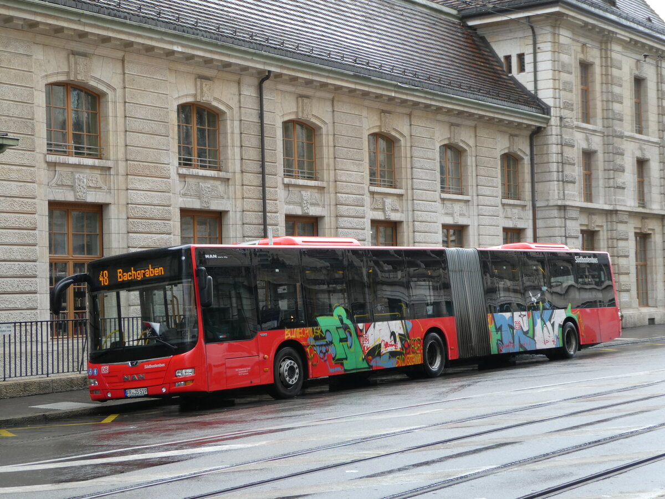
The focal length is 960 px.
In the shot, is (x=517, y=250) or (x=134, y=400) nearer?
(x=134, y=400)

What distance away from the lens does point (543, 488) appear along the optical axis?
8031 millimetres

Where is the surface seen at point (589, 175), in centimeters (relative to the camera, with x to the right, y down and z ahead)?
(1073, -309, 4025)

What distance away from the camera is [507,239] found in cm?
3709

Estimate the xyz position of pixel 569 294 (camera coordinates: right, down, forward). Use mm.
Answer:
(6570, 1253, 26719)

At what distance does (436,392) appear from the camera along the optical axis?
57.6 ft

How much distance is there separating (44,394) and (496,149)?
846 inches

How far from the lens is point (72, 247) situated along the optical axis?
73.5 feet

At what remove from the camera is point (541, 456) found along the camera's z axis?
9586 millimetres

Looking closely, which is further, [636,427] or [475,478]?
[636,427]

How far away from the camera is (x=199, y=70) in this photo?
82.5 ft

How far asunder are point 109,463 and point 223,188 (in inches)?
626

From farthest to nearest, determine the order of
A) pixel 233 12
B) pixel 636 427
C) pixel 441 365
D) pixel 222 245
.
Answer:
pixel 233 12, pixel 441 365, pixel 222 245, pixel 636 427

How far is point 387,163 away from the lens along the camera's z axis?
104 ft

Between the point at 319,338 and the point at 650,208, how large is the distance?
93.1 feet

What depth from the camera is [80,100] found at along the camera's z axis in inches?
898

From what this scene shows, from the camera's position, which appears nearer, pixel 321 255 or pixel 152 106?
pixel 321 255

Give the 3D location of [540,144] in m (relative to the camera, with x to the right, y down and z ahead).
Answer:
(8.15, -4.12, 37.81)

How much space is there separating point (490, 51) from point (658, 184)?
34.8 ft

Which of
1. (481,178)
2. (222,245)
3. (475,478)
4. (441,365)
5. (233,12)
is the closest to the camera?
(475,478)

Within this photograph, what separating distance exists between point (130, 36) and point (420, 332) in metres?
9.74

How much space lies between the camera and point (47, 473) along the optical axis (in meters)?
9.96

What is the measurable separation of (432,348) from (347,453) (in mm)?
12128
